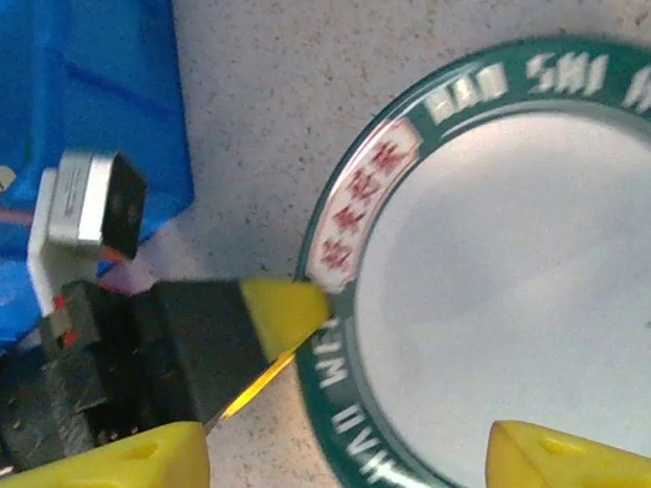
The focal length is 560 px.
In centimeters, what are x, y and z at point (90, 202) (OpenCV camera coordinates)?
(-9.6, -1.7, 22.9)

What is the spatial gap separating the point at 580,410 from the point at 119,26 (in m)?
0.331

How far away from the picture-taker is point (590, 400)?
17.2 centimetres

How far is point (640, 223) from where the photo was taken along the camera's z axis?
171 mm

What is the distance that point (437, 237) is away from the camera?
22.0cm

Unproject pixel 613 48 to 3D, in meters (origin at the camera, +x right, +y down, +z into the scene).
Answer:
(0.094, -0.064, 0.178)

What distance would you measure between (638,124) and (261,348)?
0.493 feet

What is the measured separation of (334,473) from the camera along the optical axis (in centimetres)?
22.1

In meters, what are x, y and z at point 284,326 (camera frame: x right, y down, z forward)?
(-0.016, 0.032, 0.216)

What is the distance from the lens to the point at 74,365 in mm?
186

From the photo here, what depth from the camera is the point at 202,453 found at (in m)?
0.090

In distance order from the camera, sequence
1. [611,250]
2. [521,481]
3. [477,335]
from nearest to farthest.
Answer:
[521,481], [611,250], [477,335]

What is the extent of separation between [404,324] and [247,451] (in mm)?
112

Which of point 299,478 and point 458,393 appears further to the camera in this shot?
point 299,478

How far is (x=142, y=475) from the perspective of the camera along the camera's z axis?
7.1cm

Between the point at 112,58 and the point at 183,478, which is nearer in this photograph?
the point at 183,478

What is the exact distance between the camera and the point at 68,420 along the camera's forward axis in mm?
183

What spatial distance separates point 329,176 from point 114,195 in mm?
98

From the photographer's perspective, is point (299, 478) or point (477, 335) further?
point (299, 478)

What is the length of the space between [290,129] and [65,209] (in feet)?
0.392

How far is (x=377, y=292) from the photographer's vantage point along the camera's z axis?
0.232 metres

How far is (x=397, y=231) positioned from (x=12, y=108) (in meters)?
0.460

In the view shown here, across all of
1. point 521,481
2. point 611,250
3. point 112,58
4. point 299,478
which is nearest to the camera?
point 521,481
